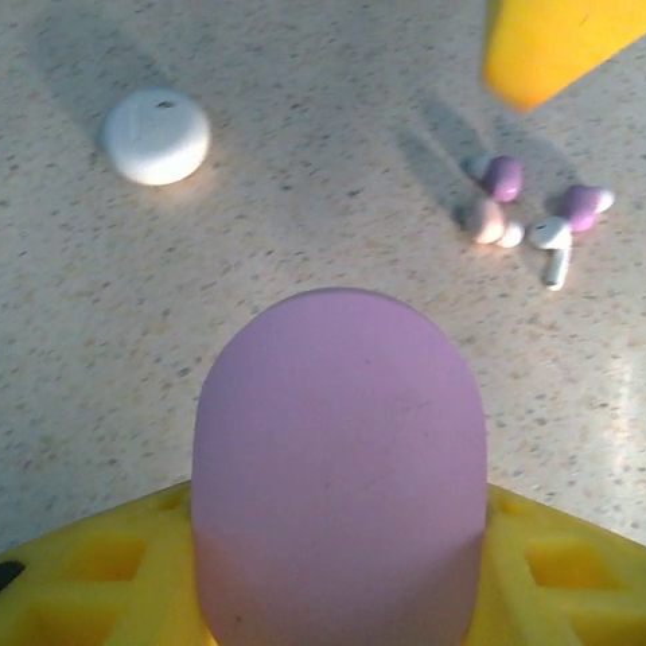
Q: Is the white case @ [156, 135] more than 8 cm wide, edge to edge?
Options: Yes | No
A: No
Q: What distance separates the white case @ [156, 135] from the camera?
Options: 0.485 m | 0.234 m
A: 0.234 m
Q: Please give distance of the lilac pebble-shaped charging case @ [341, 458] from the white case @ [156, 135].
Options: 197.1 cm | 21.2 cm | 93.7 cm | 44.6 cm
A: 21.2 cm
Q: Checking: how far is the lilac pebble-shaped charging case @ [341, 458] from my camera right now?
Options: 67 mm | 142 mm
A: 67 mm
